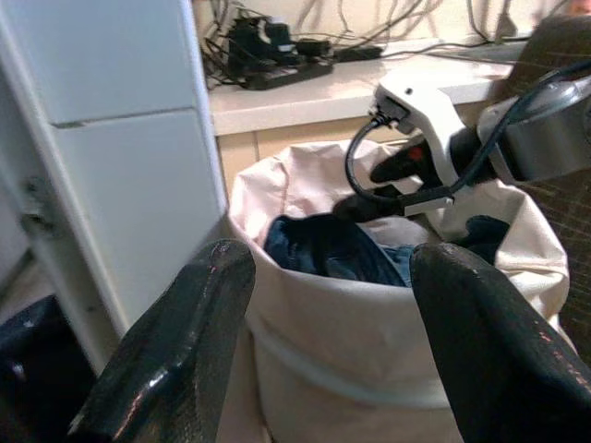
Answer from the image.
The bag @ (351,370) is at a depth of 0.308 meters.
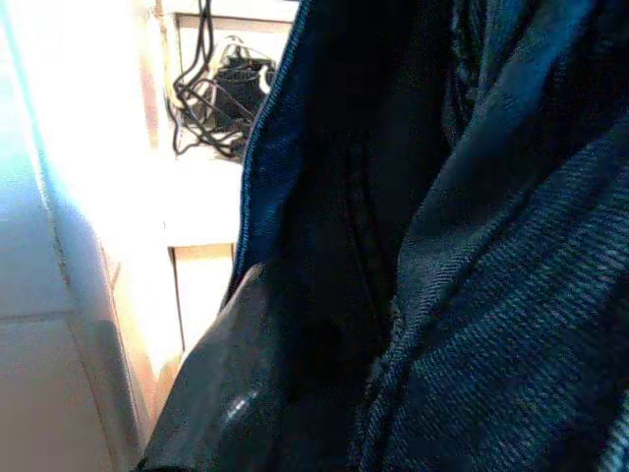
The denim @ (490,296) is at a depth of 0.062 meters.
